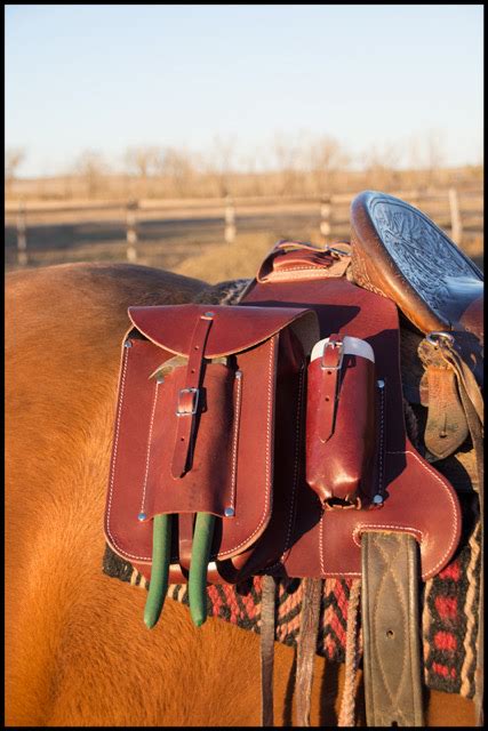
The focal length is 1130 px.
[request] Does the leather saddle bag seen at [208, 431] have a width larger than 100 mm? Return a boolean.
[reply] True
[request] Longest visible extent of the leather saddle bag seen at [208, 431] (millimetres)? Roughly is fine. Tell me briefly.
[reply] About 269 mm.
[request] How much distance separates the camera from the leather saddle bag seen at [208, 431] (millimetres)? Roughly is fine. Tell me briefly.
[reply] Looks like 1079 mm.
[request] narrower than 300 mm, the chestnut horse seen at [64, 538]? Return a boolean.
[reply] False
[request] What's the as-the-crow-flies distance from the rope seen at [351, 658] to the saddle blanket seen at [436, 619] (millimetres)? Roughly is fine. Tell me briefly.
[reply] Somewhere around 89 mm.
[request] Can I get the width of the rope seen at [351, 658] (millimetres)? Roughly is fine. Answer in a sentence.
[reply] I'd estimate 12 mm.
[request] How far is the rope seen at [351, 658] from where the picture was taken (millimetres)? Roughly is fine. Tell me briefly.
[reply] Somewhere near 1088 mm.
